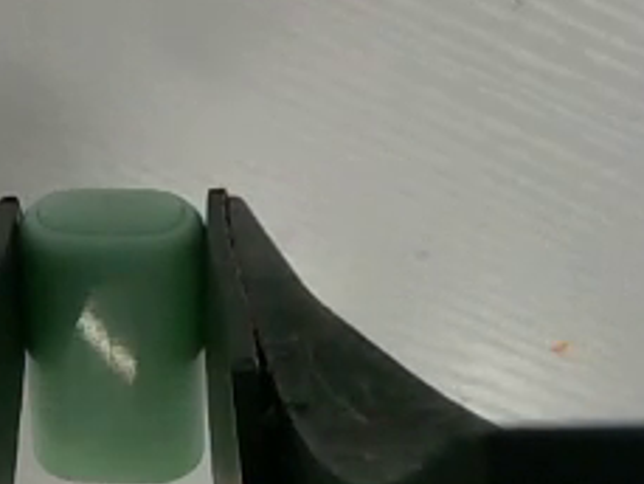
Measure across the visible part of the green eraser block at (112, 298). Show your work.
Actual span ≈ 3.7 cm
Edges: (111, 189), (116, 482)
Span in pixels = √((116 - 111)² + (482 - 189)²) = 293 px
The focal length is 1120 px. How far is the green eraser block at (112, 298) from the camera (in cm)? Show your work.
Depth = focal length · actual span / span in pixels = 1120 · 3.7 / 293 = 14.1 cm
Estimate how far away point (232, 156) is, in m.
0.23
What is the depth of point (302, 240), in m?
0.23
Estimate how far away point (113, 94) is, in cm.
22.9
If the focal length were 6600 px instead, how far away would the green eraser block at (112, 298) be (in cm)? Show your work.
Depth = focal length · actual span / span in pixels = 6600 · 3.7 / 293 = 83.3 cm
